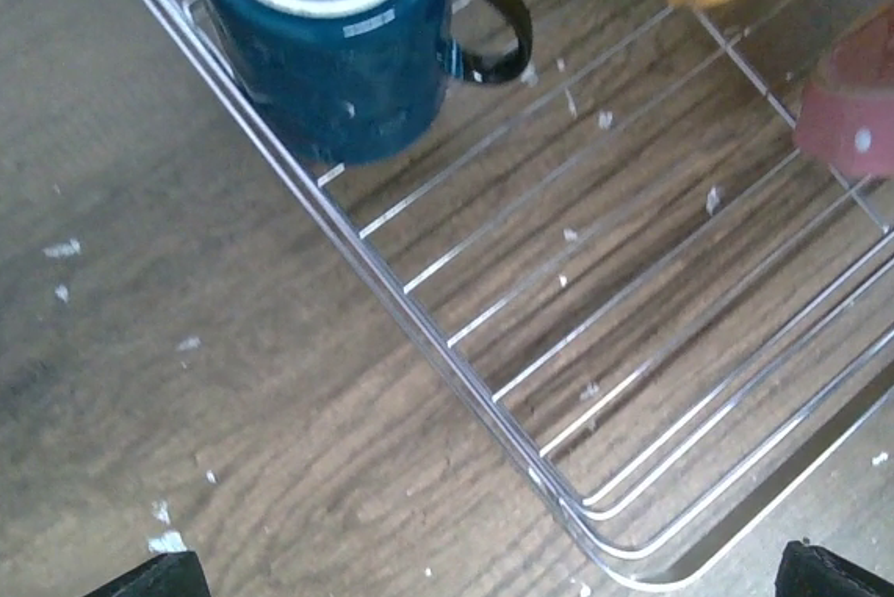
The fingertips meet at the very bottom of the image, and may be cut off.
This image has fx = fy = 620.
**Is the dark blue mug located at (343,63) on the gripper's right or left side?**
left

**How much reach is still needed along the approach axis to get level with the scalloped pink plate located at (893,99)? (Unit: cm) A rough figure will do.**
16

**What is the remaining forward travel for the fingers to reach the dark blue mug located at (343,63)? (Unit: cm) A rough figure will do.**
15

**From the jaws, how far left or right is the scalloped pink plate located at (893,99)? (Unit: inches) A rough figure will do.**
right 6

